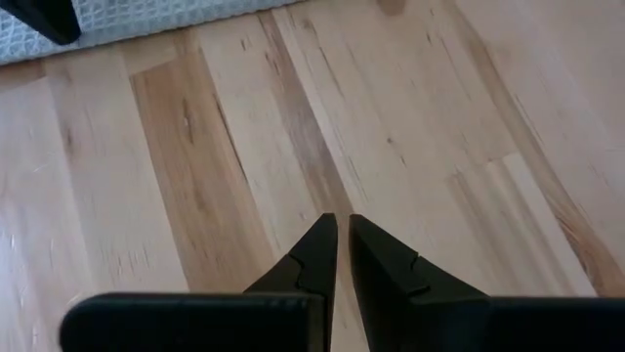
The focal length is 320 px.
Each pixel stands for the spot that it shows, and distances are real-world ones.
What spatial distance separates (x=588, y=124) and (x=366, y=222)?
0.157 metres

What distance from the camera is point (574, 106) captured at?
0.172 m

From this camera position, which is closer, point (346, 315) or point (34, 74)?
point (346, 315)

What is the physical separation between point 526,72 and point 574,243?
95 millimetres

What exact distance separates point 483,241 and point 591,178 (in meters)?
0.068

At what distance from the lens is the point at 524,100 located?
6.83 inches

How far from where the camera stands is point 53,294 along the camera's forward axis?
0.160m

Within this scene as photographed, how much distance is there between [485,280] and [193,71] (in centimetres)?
19.4

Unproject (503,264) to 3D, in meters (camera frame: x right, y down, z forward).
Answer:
(0.095, 0.042, 0.158)

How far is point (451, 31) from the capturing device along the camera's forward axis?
183 mm

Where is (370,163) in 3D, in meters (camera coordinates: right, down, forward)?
(0.030, -0.009, 0.170)

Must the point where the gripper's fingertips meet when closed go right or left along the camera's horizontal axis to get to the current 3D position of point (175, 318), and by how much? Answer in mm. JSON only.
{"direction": "left", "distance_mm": 25}

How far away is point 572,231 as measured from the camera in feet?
0.522

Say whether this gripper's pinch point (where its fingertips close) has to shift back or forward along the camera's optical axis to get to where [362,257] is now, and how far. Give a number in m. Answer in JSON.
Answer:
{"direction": "back", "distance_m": 0.024}

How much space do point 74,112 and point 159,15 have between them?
74 mm

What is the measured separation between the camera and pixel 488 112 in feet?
0.566

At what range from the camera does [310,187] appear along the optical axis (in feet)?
0.554

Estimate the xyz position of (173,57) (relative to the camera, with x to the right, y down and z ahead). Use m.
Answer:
(-0.083, -0.072, 0.184)

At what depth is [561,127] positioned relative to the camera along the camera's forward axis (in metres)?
0.170

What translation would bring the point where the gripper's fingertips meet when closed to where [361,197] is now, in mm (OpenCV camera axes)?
(14, -10, 57)

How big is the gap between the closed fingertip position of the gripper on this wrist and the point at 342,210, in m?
0.056

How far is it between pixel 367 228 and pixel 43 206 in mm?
182

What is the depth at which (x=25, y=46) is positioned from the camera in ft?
0.584
